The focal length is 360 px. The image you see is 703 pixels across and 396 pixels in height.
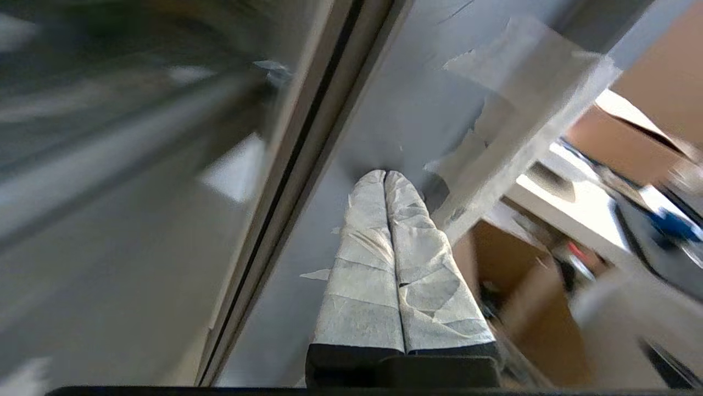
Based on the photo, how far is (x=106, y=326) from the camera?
48.1 centimetres

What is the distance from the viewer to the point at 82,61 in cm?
35.7

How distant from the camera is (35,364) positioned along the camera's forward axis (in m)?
0.384

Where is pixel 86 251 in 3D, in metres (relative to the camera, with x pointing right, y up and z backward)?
(-0.282, -0.055, -0.383)

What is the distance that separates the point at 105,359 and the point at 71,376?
58 millimetres

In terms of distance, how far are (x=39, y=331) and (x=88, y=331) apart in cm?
9.0

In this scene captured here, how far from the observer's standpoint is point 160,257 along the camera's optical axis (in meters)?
0.534

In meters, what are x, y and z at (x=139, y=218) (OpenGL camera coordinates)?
(-0.258, -0.023, -0.439)

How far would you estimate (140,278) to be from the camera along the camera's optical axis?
1.671ft

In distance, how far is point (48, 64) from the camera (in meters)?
0.330

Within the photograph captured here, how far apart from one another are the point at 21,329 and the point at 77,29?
286mm

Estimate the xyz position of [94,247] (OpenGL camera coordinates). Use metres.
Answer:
(-0.280, -0.053, -0.392)

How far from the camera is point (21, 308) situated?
0.328 metres

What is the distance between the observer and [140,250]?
47.4 cm

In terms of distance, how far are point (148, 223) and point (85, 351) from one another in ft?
0.602

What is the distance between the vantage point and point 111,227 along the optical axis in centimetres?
40.3

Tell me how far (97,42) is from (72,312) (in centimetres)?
28.8
